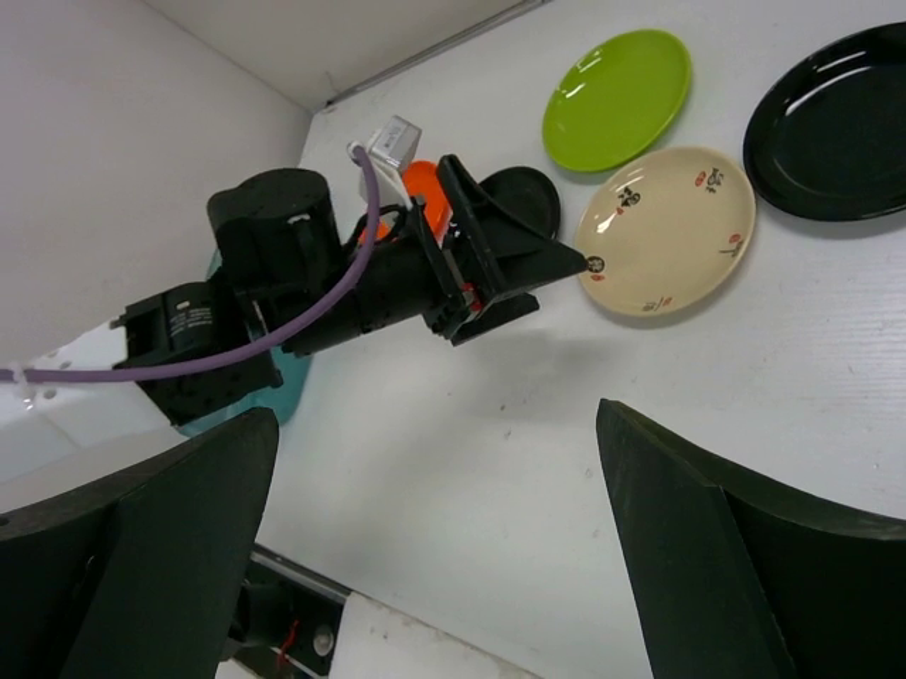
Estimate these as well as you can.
Query: Dragging the cream plate near x=666, y=229 to the right in the image: toward the centre or away from the centre?
Result: away from the centre
Query: Is more or less of the black plate near x=826, y=135 found on the photo's left half than on its right half?
Result: less
Query: Left or right: which direction should I push the cream plate near x=666, y=229 to widen its gap from the photo's centre line?
Result: right
